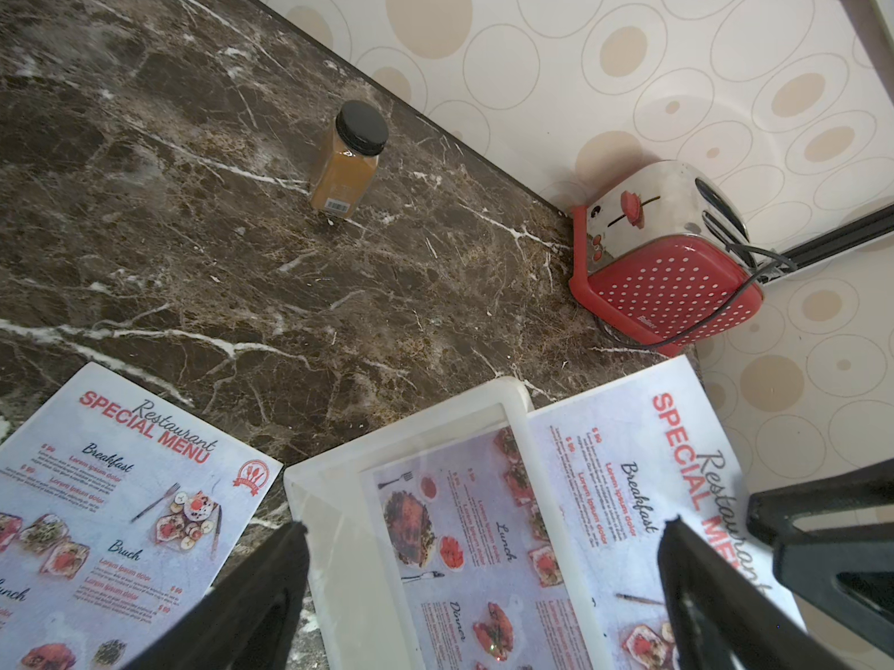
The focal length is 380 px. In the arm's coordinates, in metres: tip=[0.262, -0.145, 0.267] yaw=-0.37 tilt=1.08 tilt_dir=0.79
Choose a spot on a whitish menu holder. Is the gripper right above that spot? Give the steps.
Whitish menu holder: at (369, 635)
Spot straight below the gripper: (268, 541)
Gap right in the image ≈ 0.058 m
Gap up in the image ≈ -0.050 m
Image right, in the arm's axes = (cos(yaw), sin(yaw)) = (cos(-0.37), sin(-0.37)) = (0.932, -0.362)
Image up, in the arm's axes = (-sin(yaw), cos(yaw)) = (0.362, 0.932)
Move = gap right × image right + gap up × image up = 0.058 × (0.932, -0.362) + (-0.050) × (0.362, 0.932) = (0.036, -0.068) m
New position = tip + move = (0.262, -0.145) + (0.036, -0.068) = (0.298, -0.213) m
Length of the move = √(0.036² + (-0.068)²) = 0.077 m
Lined up (within 0.02 m)? 0.077 ≥ 0.02, so no
